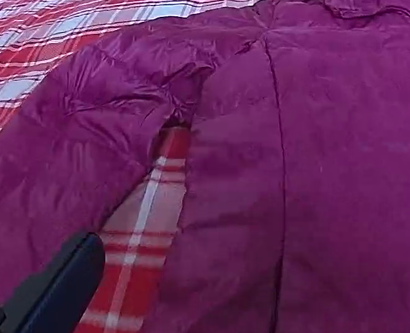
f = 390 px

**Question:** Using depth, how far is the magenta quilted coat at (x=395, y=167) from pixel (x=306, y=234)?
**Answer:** About 2.6 inches apart.

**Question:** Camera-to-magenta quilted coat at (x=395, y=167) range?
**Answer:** The depth is 7.6 inches.

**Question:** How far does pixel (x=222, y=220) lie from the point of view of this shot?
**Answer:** Approximately 7.9 inches.

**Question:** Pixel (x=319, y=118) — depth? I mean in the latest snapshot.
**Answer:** Estimated at 9.0 inches.

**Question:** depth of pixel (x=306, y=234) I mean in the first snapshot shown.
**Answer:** Roughly 7.1 inches.

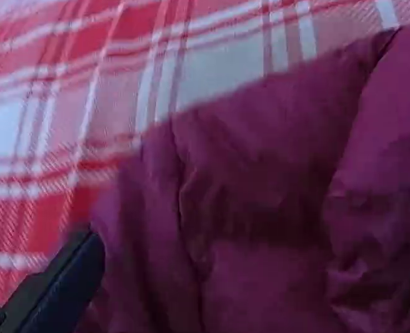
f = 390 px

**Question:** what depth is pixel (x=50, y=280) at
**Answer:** 3.4 inches or so.

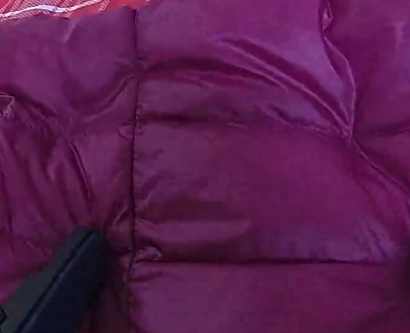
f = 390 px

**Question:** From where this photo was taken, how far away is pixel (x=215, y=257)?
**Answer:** It's roughly 3.8 inches from the lens.

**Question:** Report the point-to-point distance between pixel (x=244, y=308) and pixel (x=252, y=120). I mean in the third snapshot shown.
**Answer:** Straight line: 1.9 inches.

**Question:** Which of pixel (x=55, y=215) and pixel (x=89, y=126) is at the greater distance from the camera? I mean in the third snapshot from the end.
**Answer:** Probably pixel (x=89, y=126).

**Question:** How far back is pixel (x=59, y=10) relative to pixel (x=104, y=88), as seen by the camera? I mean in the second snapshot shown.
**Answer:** About 2.6 inches further away.

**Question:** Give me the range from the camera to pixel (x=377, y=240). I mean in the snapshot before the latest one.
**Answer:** Around 3.8 inches.

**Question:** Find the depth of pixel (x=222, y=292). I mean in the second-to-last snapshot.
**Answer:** Looks like 4.5 inches.

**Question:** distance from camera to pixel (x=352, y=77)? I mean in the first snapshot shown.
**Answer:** Maybe 9.8 inches.

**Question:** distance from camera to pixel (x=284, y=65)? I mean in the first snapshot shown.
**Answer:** Roughly 10.5 inches.

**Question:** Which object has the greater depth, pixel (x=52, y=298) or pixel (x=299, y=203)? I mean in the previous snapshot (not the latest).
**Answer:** Pixel (x=299, y=203) is deeper.

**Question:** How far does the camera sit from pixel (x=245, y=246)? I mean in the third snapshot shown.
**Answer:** About 3.7 inches from the camera.

